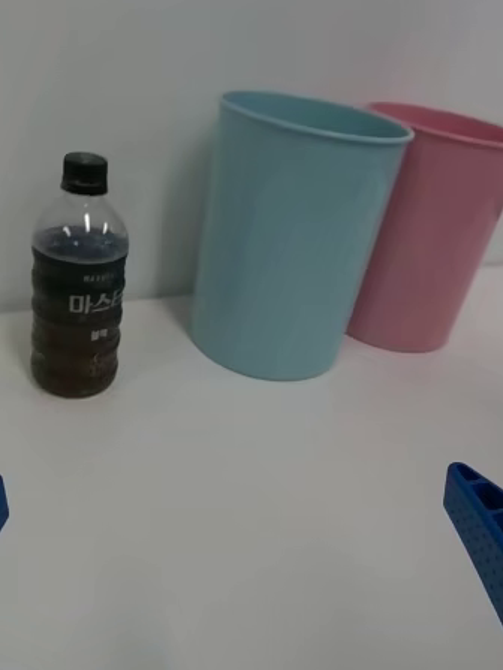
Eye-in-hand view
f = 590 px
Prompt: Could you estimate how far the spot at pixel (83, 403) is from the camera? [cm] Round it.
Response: 46 cm

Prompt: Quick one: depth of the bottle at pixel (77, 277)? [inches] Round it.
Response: 16 in

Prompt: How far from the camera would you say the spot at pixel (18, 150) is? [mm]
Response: 488 mm

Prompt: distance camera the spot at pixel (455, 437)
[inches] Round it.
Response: 19 in

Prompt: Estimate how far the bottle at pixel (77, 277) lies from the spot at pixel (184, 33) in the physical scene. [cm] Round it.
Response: 25 cm

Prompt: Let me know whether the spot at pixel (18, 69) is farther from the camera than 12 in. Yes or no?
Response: Yes

